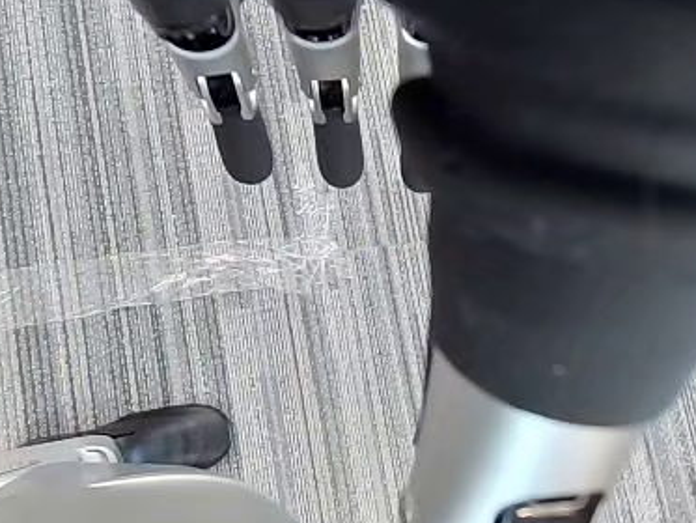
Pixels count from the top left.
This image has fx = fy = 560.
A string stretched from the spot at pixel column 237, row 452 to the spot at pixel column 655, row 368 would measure 22.3 in.
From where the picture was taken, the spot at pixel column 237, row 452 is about 22.7 in away.
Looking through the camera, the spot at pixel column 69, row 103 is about 23.7 in away.
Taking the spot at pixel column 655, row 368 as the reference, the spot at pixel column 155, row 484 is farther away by 5.0 in.
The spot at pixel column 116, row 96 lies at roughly 24.2 in from the camera.
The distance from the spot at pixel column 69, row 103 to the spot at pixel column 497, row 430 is 25.0 in.
